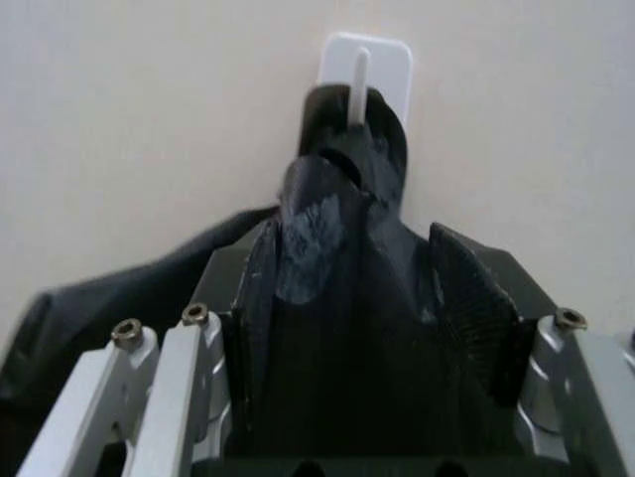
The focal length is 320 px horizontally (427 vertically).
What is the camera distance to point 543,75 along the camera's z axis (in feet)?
0.561

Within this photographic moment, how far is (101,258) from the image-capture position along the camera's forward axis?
0.194 m

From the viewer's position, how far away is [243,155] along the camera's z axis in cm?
19.0

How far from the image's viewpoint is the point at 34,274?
19.9cm

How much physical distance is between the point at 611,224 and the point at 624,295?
1.06 inches

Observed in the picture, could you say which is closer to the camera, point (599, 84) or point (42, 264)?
point (599, 84)

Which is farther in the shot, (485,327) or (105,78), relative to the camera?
(105,78)

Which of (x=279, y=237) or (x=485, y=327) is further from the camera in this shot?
(x=279, y=237)

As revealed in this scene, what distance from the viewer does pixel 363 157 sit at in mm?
136

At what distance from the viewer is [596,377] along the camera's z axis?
0.060m

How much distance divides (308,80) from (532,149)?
0.411 feet

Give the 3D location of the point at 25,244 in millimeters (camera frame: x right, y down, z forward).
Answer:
(-179, 2, 201)

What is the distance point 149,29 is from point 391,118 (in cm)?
15.9

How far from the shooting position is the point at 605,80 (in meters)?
0.166

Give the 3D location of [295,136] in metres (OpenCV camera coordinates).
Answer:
(-0.009, -0.045, 0.188)

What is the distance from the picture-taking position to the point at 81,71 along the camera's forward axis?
20.6 centimetres

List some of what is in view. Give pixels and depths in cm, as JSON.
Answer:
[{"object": "white hook", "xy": [361, 70], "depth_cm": 17.9}]

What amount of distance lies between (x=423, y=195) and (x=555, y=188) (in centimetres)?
6.6
